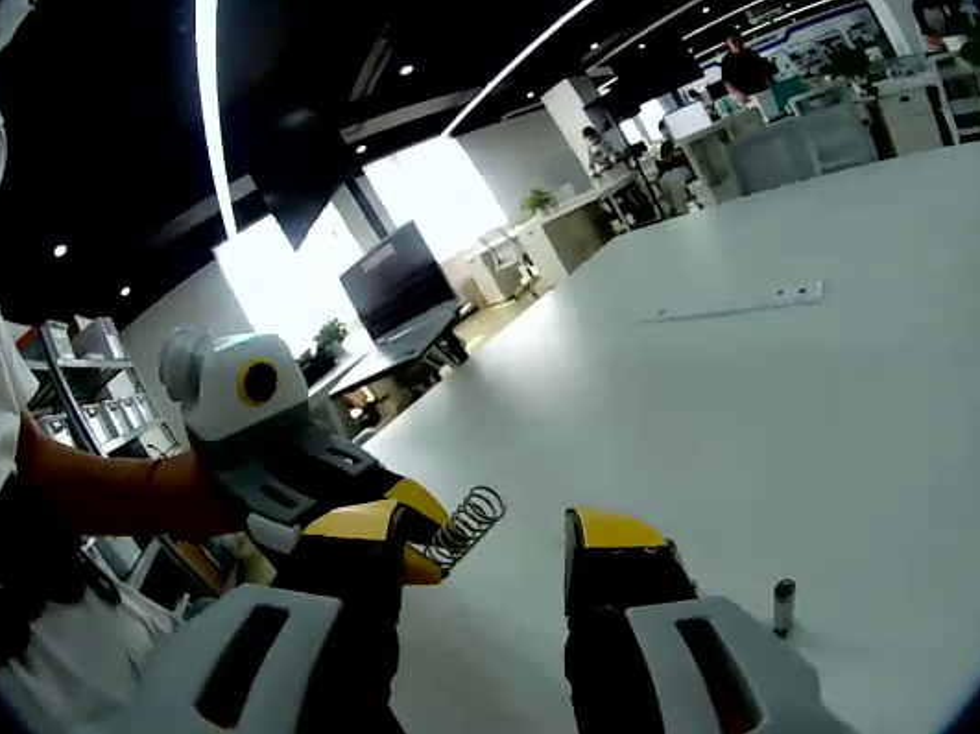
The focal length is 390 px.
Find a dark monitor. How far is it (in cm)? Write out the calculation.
Position in the image: (395, 283)
Edges: (376, 246), (412, 317)
Apparent size = √((412 - 376)² + (317 - 246)²) = 80 px
True size ≈ 21.7 cm
Depth = focal length × true size / apparent size = 390 × 21.7 / 80 = 105.8 cm
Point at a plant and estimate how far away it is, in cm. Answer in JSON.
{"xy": [539, 200], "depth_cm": 448.4}
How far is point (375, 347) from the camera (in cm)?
114.1
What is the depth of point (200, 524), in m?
0.19
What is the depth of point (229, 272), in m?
3.69
